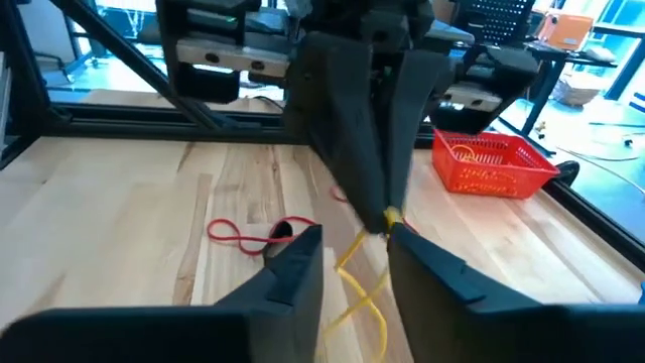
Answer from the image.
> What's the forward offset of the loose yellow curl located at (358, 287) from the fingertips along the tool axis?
Looks like 154 mm.
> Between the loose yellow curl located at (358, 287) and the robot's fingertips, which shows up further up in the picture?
The robot's fingertips are further up in the picture.
